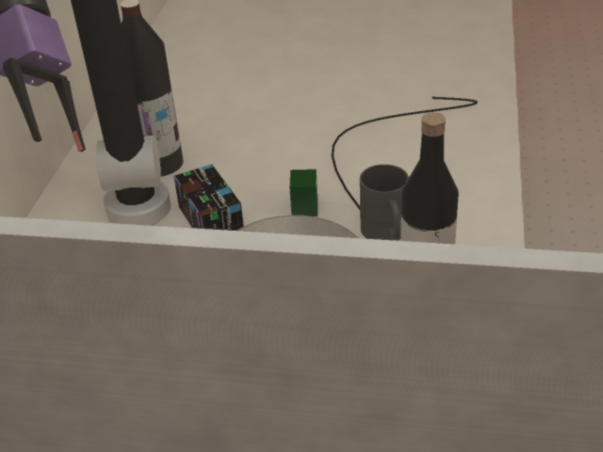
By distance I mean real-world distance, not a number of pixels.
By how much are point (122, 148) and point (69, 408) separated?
67.8cm

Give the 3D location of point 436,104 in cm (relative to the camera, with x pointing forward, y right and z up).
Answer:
(171.6, 26.3, 23.5)

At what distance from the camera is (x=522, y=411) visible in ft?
2.22

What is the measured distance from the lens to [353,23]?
201.5 cm

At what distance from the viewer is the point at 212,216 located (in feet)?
4.52

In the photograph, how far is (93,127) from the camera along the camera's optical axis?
1.72 meters

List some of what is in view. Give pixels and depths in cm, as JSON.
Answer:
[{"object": "block", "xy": [303, 192], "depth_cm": 143.0}, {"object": "mug", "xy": [382, 204], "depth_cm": 134.9}, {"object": "box", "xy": [207, 200], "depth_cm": 139.9}, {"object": "bottle", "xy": [152, 86], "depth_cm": 146.5}]

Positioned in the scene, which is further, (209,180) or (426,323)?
(209,180)

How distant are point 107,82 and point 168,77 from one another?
199 mm

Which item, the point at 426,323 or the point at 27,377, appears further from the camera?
the point at 27,377

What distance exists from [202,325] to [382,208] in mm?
715

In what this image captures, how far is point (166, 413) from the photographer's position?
75.1 cm

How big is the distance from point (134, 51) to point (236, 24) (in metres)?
0.66

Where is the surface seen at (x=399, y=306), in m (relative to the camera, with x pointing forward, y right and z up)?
(0.629, 0.070, -0.057)

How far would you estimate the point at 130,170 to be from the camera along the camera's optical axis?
1.40m

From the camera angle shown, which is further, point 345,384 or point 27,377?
point 27,377

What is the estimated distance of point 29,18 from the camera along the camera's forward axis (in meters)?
0.97

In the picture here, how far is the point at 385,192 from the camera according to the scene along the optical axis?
1.33m
